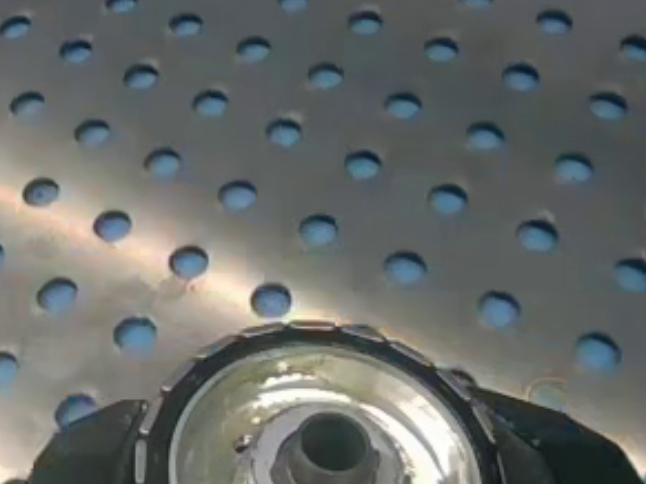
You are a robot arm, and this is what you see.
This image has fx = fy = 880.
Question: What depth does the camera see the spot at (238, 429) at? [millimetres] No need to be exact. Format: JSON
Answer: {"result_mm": 86}

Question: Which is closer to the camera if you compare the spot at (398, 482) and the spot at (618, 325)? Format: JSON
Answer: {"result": "spot at (398, 482)"}

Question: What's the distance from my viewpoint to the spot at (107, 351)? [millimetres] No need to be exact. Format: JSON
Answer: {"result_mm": 133}

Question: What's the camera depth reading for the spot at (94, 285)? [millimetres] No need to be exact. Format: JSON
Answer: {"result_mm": 140}

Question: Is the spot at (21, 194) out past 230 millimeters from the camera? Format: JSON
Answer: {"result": false}

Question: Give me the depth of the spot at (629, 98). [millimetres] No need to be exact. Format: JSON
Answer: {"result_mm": 167}

